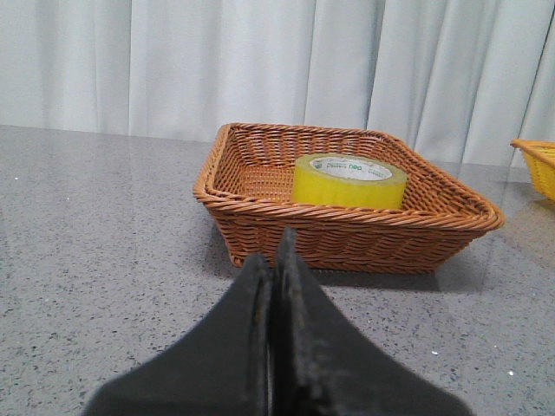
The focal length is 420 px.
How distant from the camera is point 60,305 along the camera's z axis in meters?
0.283

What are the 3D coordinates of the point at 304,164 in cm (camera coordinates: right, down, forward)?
(2.7, -2.5, 42.4)

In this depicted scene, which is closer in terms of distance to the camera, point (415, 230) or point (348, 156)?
point (415, 230)

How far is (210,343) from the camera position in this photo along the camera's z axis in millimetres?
73

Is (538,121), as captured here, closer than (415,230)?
No

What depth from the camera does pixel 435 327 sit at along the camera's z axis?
295 mm

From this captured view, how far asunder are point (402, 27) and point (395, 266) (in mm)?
514

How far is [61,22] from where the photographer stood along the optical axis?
0.710 m

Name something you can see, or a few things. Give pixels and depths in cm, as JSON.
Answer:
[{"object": "tape", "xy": [349, 180], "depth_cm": 38.4}, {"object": "brown basket", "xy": [261, 204], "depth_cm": 29.8}]

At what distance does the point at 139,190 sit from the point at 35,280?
0.690 feet

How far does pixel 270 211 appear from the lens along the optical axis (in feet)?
0.971

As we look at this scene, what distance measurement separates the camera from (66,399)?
0.690 ft

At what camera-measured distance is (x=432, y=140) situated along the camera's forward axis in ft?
2.601

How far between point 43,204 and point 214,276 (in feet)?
0.750

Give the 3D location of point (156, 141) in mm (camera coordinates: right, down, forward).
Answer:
(-216, -83, 756)

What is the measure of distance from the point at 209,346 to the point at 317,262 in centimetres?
27.7

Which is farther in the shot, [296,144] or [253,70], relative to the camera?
[253,70]

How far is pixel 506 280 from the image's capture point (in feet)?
1.206
